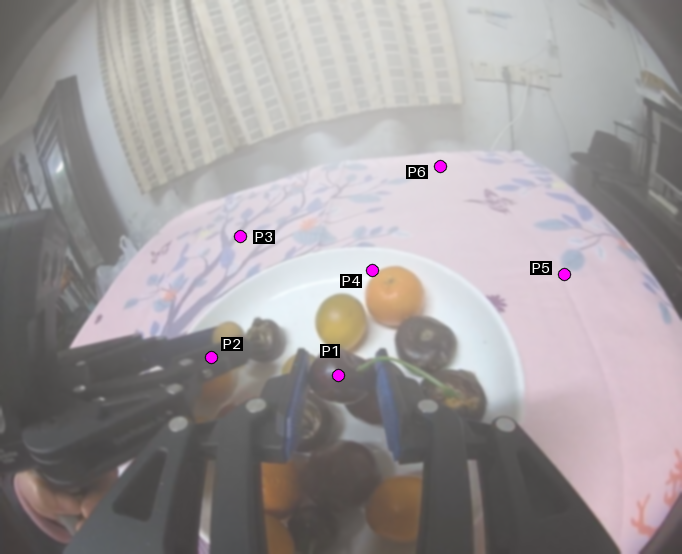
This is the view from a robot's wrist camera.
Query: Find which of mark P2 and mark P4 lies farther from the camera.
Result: Farther: mark P4
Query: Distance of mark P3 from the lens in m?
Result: It's roughly 0.384m from the lens.
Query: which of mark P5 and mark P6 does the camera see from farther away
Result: Mark P6 is farther.
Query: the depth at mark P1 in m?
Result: Roughly 0.107m from the viewpoint.
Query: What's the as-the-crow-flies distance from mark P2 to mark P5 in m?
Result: About 0.287m apart.
